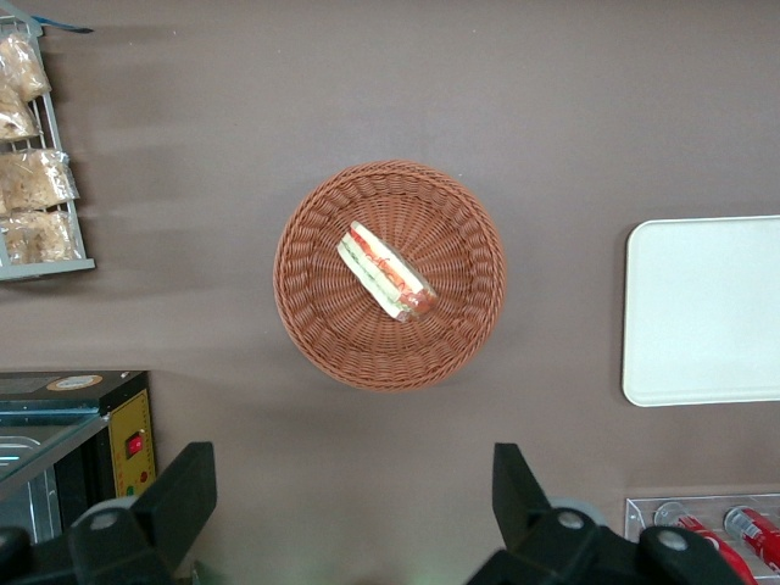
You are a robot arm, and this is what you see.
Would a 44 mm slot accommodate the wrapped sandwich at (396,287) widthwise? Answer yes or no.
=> No
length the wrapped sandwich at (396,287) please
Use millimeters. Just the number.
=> 134
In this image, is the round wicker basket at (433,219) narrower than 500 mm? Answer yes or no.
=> Yes
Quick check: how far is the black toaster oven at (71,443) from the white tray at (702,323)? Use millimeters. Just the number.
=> 776
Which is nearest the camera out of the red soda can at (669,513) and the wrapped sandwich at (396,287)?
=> wrapped sandwich
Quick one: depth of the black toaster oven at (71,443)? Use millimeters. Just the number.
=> 487
